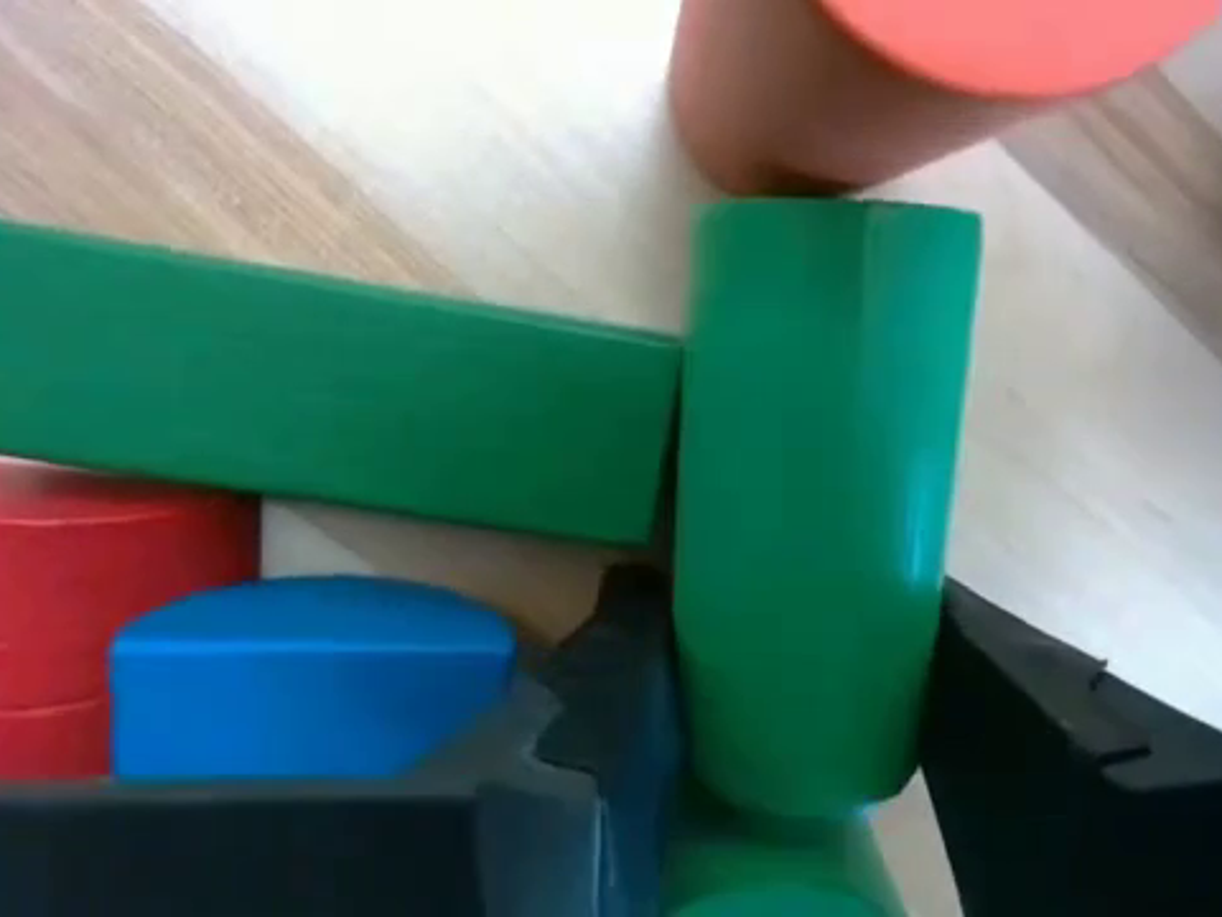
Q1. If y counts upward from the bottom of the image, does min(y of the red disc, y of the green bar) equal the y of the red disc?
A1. Yes

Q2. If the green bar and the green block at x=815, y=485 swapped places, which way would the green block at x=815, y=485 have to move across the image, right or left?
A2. Left

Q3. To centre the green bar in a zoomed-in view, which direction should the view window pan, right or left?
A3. Left

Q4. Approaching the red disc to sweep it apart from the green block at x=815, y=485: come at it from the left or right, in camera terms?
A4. Right

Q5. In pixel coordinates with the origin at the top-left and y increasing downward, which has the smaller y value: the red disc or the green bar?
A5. The green bar

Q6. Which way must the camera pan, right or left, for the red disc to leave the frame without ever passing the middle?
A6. Right

